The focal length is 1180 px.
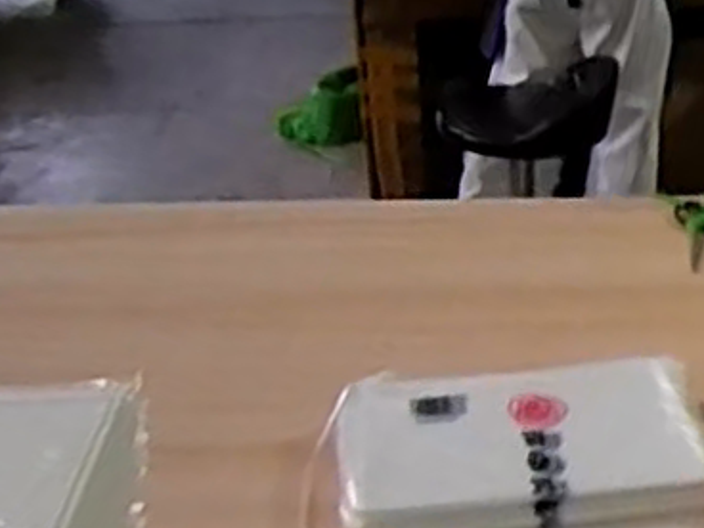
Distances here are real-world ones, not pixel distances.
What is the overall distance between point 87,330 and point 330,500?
445 millimetres

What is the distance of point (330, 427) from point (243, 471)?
0.124 meters

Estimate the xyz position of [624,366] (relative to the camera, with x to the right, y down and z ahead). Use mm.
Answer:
(255, 96, 1095)

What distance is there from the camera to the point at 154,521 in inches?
43.57

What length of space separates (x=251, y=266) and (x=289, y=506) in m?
0.419

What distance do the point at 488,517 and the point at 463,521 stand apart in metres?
0.020

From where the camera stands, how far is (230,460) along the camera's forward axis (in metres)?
1.175

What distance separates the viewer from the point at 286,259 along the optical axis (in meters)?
1.424

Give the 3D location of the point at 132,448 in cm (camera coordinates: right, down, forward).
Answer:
(-12.4, 10.5, 68.8)

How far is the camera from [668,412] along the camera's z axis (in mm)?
1026

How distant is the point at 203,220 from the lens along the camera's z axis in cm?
151.1

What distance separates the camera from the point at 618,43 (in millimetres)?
2763

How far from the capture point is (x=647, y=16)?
2.734 metres

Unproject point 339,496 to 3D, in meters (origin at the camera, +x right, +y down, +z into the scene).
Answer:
(-0.010, 0.196, 1.010)

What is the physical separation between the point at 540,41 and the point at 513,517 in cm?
210.4

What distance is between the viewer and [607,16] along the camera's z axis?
108.85 inches

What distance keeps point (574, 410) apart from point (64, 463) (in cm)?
56.7

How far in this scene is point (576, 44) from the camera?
2851 mm
